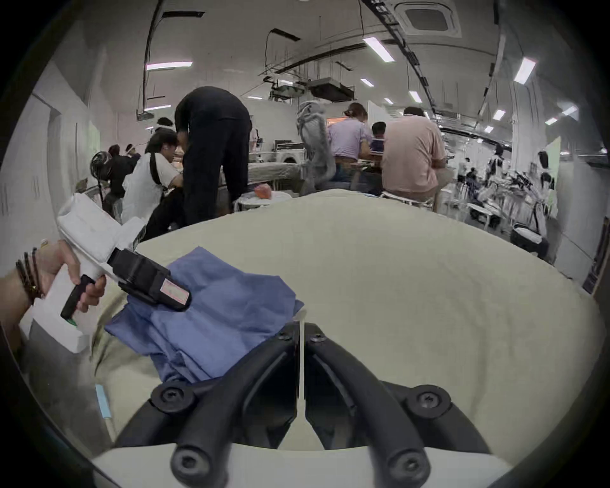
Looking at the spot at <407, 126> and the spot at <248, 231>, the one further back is the spot at <407, 126>.
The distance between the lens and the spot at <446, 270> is 0.306 m.
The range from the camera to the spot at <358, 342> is 0.190 m.
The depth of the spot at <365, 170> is 1.338 m.
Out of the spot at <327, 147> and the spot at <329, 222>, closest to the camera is the spot at <329, 222>.
